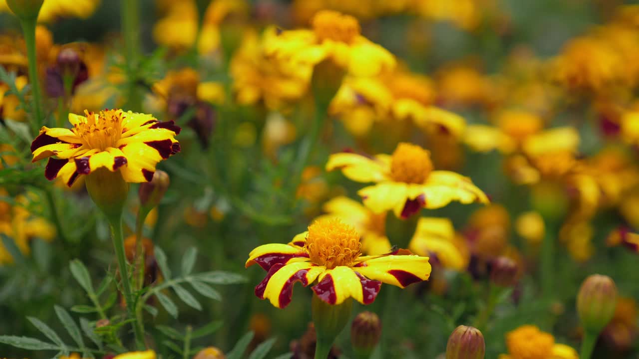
<question>How much does the blurred yellow flower at 405,181 measure along its longest side?
A) 14.2 cm
B) 4.7 cm
C) 2.7 cm
D) 8.2 cm</question>
<answer>B</answer>
<question>How wide do my fingers need to spread to hold the orange flower disc floret at 332,243 in cm?</question>
<answer>1.3 cm</answer>
<question>I need the length of the yellow and maroon striped flower at 331,266.
A) 8.4 cm
B) 4.2 cm</question>
<answer>B</answer>
<question>Set the gripper width for the flower bud at 596,302: how wide is it in cm?</question>
<answer>1.1 cm</answer>
